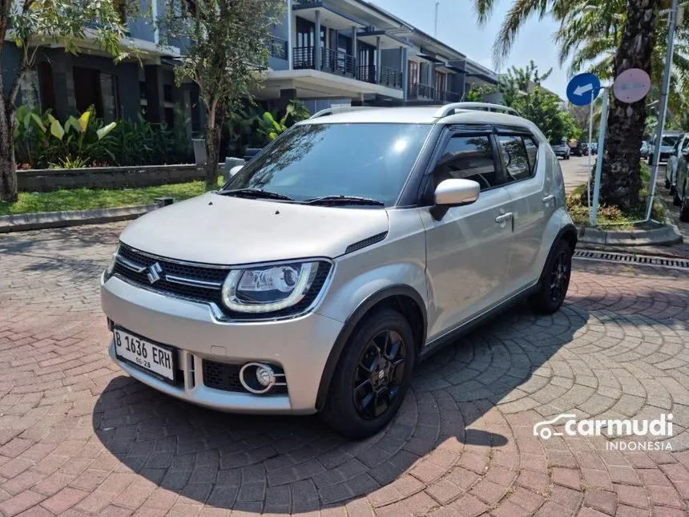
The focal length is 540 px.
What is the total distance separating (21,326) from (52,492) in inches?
102

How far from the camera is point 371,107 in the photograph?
455cm

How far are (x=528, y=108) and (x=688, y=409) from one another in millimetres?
41417

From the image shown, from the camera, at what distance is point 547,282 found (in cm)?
500

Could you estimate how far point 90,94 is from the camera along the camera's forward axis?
17484mm

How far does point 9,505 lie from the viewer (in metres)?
2.49

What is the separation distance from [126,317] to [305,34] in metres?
24.8

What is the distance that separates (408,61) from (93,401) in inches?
1374

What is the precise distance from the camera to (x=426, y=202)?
3357 mm

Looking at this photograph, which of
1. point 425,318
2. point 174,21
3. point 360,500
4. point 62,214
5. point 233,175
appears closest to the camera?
point 360,500

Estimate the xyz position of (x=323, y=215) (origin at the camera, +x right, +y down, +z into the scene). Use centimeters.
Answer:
(-12, -24, 307)

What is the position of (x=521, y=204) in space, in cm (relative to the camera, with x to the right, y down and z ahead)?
(142, -43, 435)

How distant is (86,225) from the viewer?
9.82 m

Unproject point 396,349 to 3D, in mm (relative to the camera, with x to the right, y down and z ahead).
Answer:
(299, 529, 3146)

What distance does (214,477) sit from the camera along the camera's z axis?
2707mm

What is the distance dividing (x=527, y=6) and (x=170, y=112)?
13160 millimetres

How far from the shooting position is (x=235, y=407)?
269 centimetres

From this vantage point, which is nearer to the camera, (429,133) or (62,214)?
(429,133)

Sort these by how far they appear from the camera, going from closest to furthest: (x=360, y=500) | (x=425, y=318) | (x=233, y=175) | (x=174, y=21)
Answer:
(x=360, y=500), (x=425, y=318), (x=233, y=175), (x=174, y=21)

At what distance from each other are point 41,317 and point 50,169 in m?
8.54

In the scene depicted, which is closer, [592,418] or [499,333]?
[592,418]

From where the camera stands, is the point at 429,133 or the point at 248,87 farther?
the point at 248,87

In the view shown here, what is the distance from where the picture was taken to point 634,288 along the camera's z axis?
6199 millimetres
